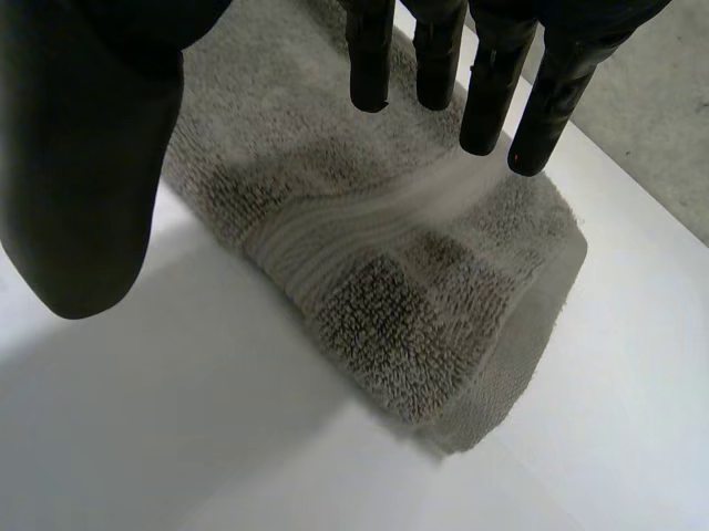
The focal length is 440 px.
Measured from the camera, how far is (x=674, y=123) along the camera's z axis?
0.538 m

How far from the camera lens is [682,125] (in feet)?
1.755

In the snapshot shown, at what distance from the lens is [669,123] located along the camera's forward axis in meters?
0.541

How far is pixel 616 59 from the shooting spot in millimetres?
543

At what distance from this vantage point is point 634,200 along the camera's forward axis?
50.5cm

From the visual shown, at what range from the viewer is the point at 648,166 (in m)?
0.571

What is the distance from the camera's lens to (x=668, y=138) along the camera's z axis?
54.8cm

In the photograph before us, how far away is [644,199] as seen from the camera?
534mm

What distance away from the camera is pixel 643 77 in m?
0.537
